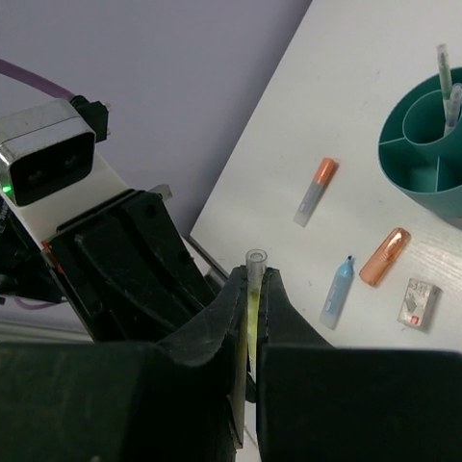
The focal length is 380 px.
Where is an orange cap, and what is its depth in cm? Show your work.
Location: (328, 164)
Opposite edges: (319, 183), (331, 159)
Span in pixels = √((331 - 319)² + (183 - 159)²) = 27 px
Actual span ≈ 4.3 cm
Depth = focal length × actual span / span in pixels = 380 × 4.3 / 27 = 60.5 cm
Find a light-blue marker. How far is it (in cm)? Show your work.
Location: (335, 300)
Opposite edges: (326, 326), (351, 257)
Span in pixels = √((351 - 326)² + (326 - 257)²) = 73 px
Actual span ≈ 10.2 cm
Depth = focal length × actual span / span in pixels = 380 × 10.2 / 73 = 53.1 cm
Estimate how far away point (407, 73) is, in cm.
57.2
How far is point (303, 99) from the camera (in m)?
0.735
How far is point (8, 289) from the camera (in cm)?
27.1
